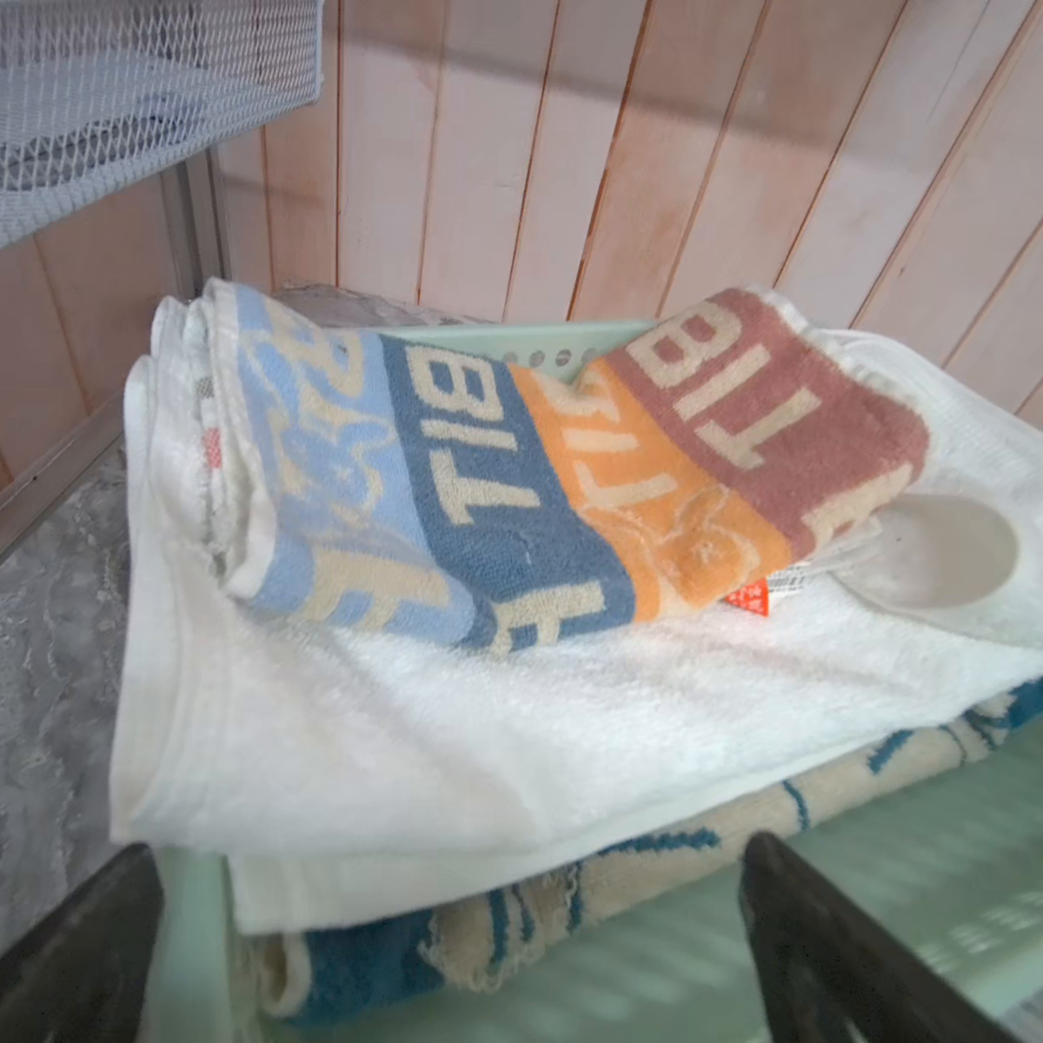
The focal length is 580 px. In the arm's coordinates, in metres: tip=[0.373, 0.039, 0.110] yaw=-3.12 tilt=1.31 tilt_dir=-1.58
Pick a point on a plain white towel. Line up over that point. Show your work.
Plain white towel: at (393, 773)
Spot straight below the gripper: (408, 1002)
Error right in the image ≈ -0.008 m
Error up in the image ≈ 0.027 m
Image right, in the arm's axes = (cos(yaw), sin(yaw)) = (cos(-3.12), sin(-3.12)) = (-1.000, -0.022)
Image up, in the arm's axes = (-sin(yaw), cos(yaw)) = (0.022, -1.000)
Move = error right × image right + error up × image up = -0.008 × (-1.000, -0.022) + 0.027 × (0.022, -1.000) = (0.009, -0.027) m
Goal = tip + move = (0.373, 0.039) + (0.009, -0.027) = (0.382, 0.012) m
Distance to move = √(0.009² + (-0.027)²) = 0.028 m
Lined up to begin with (within 0.02 m)? 0.028 ≥ 0.02, so no
